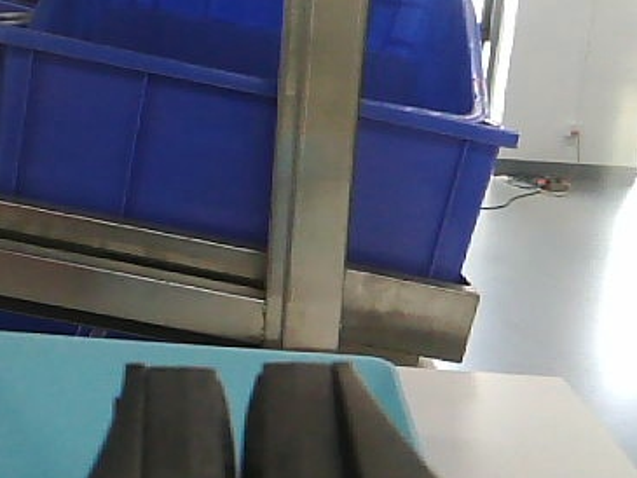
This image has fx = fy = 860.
- The spot at pixel (634, 391) and the spot at pixel (280, 463): which of them is farther from the lens?
[A] the spot at pixel (280, 463) [B] the spot at pixel (634, 391)
- [B] the spot at pixel (634, 391)
- Please report the distance between the lens and the spot at pixel (262, 157).
[A] 112 centimetres [B] 221 centimetres [C] 80 centimetres [D] 157 centimetres
- [C] 80 centimetres
- From where this photo was taken, how far away is the spot at pixel (32, 95)?
[A] 146 centimetres [B] 277 centimetres [C] 77 centimetres [D] 524 centimetres
- [C] 77 centimetres
- How far back from the lens is the spot at pixel (201, 300)?
[A] 75 centimetres [B] 36 centimetres
- [A] 75 centimetres
